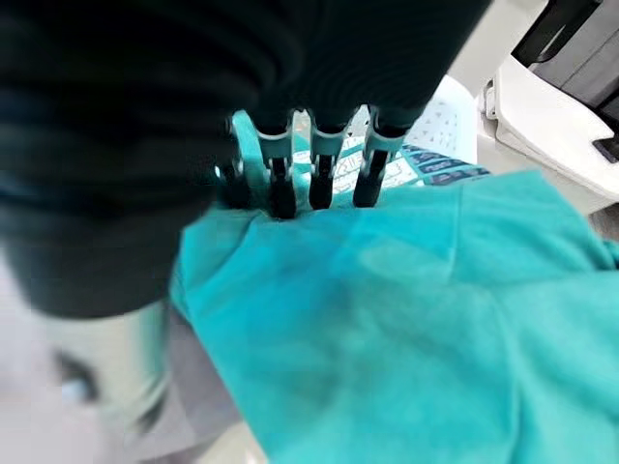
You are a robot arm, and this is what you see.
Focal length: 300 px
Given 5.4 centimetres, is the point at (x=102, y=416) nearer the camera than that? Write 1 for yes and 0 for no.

0

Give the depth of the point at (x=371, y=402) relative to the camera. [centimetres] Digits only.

9.6

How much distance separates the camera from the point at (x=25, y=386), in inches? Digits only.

4.2

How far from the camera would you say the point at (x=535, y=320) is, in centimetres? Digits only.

11.0

